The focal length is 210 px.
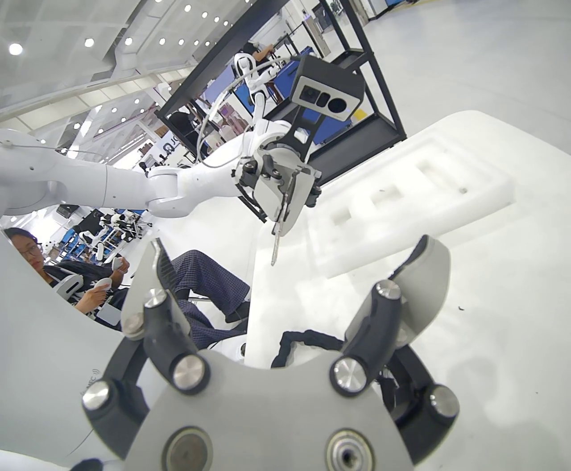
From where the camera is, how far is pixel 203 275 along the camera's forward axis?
3.443 ft

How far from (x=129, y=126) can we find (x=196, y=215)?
3.899 meters

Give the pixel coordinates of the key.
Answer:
(277, 243)

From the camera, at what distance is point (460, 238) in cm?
28.9

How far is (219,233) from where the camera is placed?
2.325 meters

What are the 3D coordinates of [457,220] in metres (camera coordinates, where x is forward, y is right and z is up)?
(0.294, 0.264, 0.015)

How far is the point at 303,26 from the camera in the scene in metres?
4.008

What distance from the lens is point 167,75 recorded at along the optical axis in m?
5.457

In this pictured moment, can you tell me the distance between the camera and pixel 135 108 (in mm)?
5229

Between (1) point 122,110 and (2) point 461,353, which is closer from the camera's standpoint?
(2) point 461,353

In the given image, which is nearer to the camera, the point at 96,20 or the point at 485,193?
the point at 485,193

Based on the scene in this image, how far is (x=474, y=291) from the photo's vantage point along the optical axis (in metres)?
0.243

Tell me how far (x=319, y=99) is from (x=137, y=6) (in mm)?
6162

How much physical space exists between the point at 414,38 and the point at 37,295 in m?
3.949

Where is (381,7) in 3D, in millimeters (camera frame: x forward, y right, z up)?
(3857, 2141, 4495)

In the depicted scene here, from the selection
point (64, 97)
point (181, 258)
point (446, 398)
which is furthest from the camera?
point (64, 97)

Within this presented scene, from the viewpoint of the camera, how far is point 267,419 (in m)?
0.050

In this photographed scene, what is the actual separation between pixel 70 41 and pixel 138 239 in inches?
139.18
